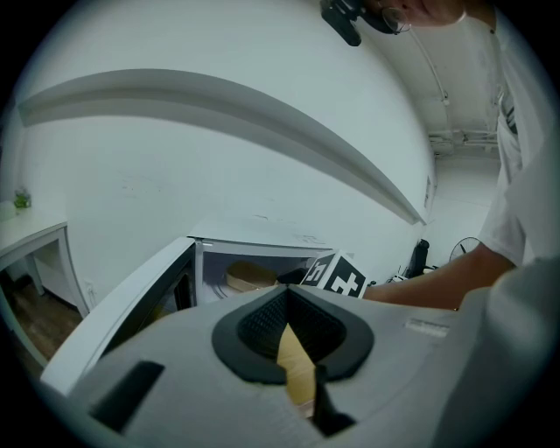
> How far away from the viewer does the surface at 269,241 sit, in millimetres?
304
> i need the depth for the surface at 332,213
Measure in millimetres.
855
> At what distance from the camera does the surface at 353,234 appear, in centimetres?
100.3
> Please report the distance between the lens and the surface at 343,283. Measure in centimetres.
14.4
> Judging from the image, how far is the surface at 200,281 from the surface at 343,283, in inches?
10.9
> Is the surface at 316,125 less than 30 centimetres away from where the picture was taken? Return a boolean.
false
